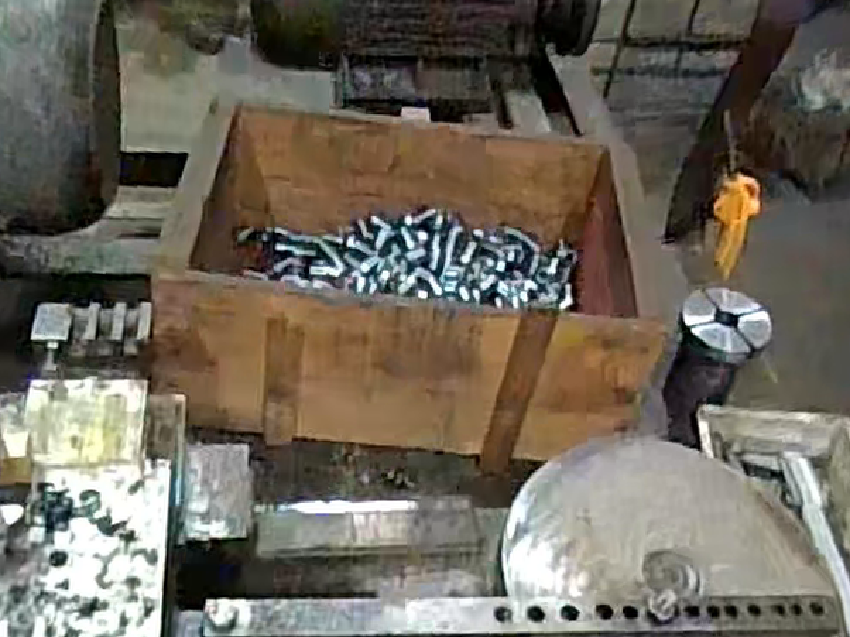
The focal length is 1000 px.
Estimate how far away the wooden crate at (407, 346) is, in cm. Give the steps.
Edges: (153, 272), (667, 327)
True span ≈ 42.3 cm
Span in pixels = sqrt((667 - 153)^2 + (327 - 272)^2) = 517 px
Distance = focal length * true span / span in pixels = 1000 * 42.3 / 517 = 81.8 cm
